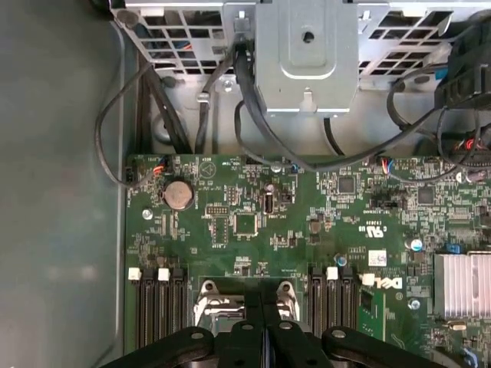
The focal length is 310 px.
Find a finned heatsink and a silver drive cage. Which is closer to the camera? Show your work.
Finned heatsink: pixel (462, 283), depth: about 20.8 cm
Silver drive cage: pixel (308, 53), depth: about 14.3 cm
Compare the depths: 14.3 < 20.8
Closer to the camera: silver drive cage
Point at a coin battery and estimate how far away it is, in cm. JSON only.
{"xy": [178, 194], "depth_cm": 21.8}
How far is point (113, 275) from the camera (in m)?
0.21
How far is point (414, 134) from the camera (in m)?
0.23
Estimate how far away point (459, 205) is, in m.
0.22
